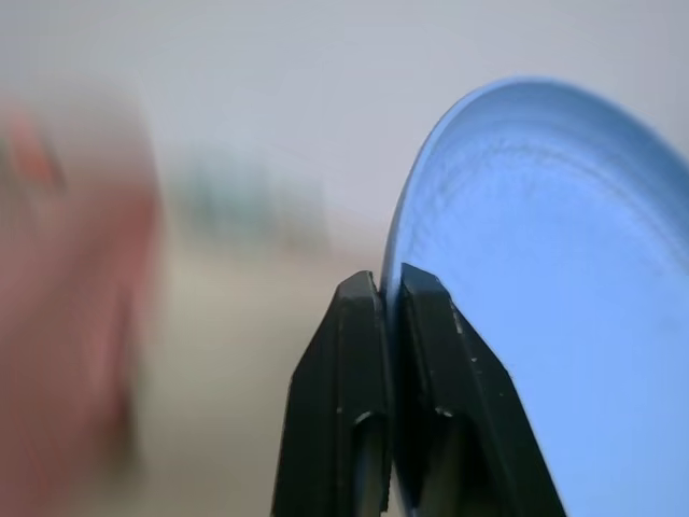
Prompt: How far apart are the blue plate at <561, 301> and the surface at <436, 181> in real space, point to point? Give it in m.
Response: Approx. 0.061 m

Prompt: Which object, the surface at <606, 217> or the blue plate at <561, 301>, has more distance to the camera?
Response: The surface at <606, 217>

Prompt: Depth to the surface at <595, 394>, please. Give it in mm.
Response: Approx. 137 mm

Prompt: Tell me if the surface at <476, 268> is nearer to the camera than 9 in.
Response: Yes

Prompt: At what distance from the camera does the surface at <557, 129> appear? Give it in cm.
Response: Approx. 16.2 cm

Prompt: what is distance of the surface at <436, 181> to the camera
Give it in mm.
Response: Approx. 133 mm

